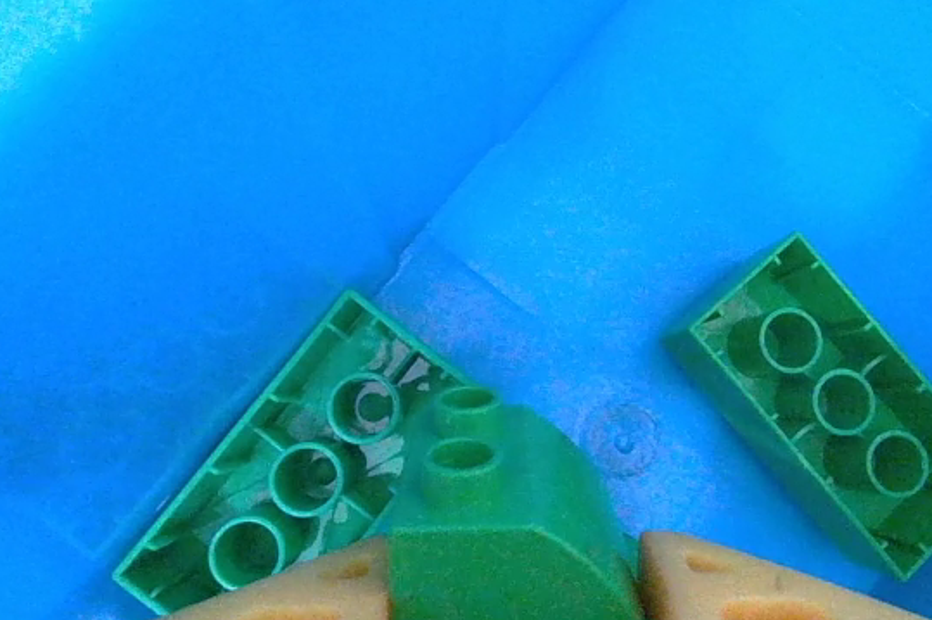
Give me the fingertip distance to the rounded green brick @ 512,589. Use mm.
22 mm
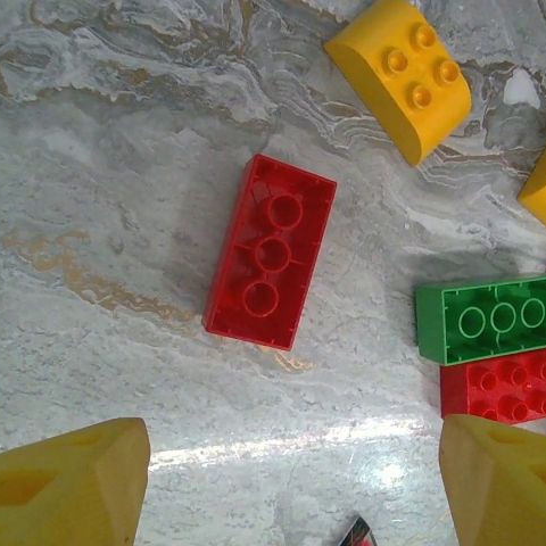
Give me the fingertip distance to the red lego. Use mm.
81 mm
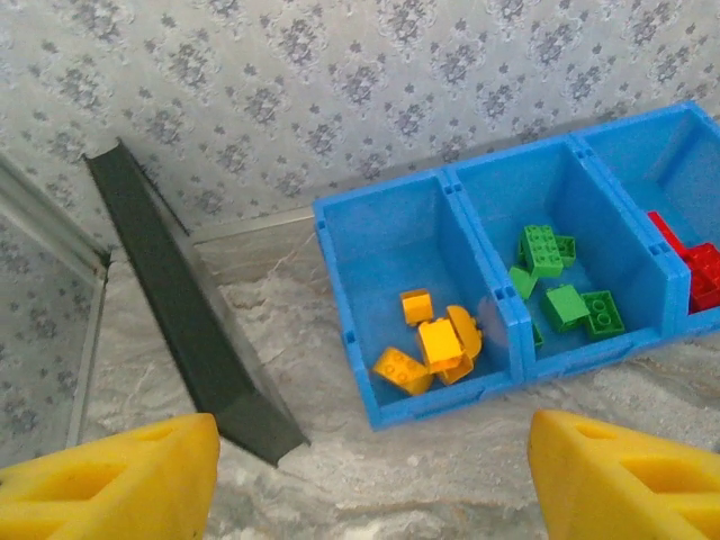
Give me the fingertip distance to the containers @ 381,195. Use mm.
417 mm
